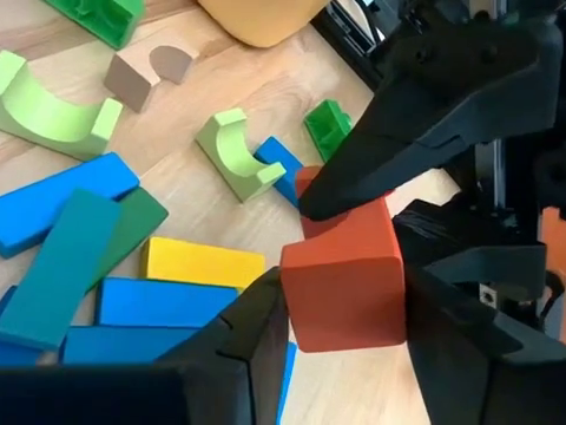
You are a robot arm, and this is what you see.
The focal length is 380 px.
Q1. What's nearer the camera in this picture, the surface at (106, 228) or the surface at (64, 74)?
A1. The surface at (106, 228).

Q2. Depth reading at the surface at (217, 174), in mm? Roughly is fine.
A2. Around 285 mm.

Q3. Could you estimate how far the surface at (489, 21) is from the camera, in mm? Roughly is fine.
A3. Around 115 mm.

